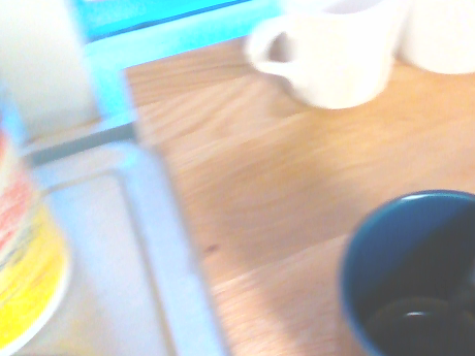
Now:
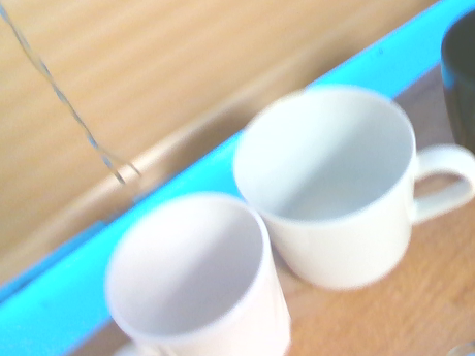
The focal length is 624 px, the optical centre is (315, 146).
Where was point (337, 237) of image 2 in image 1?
[452, 6]
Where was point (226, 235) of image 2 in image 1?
out of view
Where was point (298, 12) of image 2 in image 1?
out of view
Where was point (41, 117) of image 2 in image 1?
out of view
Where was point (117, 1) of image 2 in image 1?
out of view
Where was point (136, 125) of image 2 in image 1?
out of view
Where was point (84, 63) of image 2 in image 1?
out of view
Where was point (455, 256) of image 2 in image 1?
out of view
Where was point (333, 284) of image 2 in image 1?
[423, 64]
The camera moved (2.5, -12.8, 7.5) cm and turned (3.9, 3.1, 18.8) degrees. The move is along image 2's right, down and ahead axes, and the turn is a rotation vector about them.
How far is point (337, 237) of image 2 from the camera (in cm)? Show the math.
Same point in image 1: (452, 6)
Lens distortion: small
With the camera's turn undone = (452, 6) rotated by (-3.9, -3.1, -18.8) degrees = (372, 20)
Parallax in y = 20 - 237 = -217 px
Pixels from centre = 20 - 146 = -126 px
Depth = (focal length * move down - pixels from centre * move ahead) / parallax = (624 * (-12.8) - (-126) * 7.5) / (-217) = (-7987.2 - (-945)) / (-217) = -7042.2 / (-217) = 32.5 cm
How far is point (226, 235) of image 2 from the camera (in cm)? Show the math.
Same point in image 1: out of view, so can't triangulate
Depth ≈ 34.2 cm
